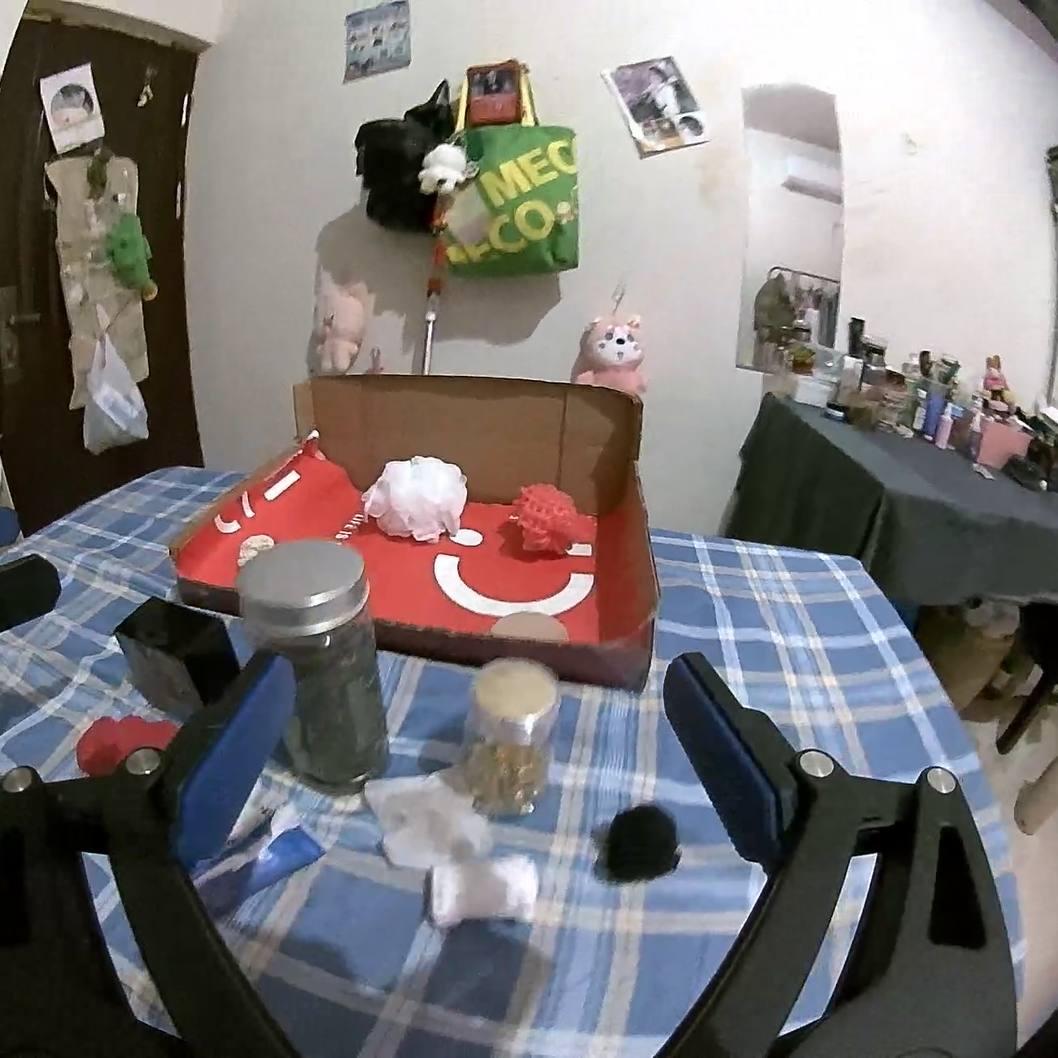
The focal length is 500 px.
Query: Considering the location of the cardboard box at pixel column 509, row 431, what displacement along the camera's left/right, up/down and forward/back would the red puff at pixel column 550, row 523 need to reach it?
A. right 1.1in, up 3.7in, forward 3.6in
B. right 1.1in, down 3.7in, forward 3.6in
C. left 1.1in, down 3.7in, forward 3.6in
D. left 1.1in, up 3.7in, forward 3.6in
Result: D.
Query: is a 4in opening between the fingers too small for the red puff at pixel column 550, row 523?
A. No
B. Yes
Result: A.
